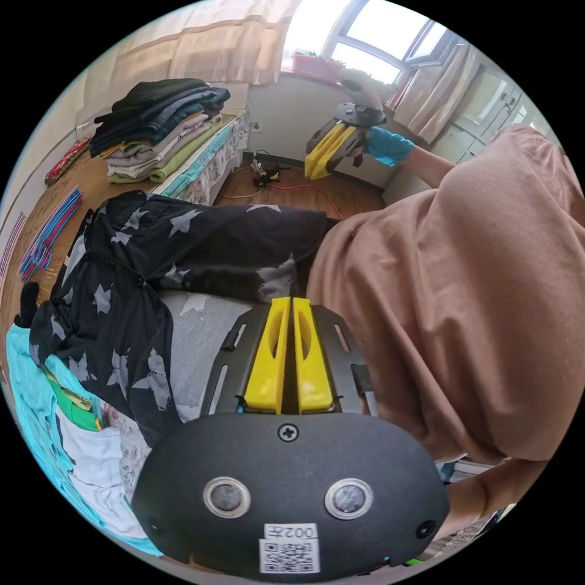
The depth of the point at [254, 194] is 48.7 inches.
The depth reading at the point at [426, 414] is 3.6 inches.
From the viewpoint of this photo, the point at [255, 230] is 10.2 inches away.
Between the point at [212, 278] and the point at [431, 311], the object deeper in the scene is the point at [212, 278].
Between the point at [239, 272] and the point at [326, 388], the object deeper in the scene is the point at [239, 272].
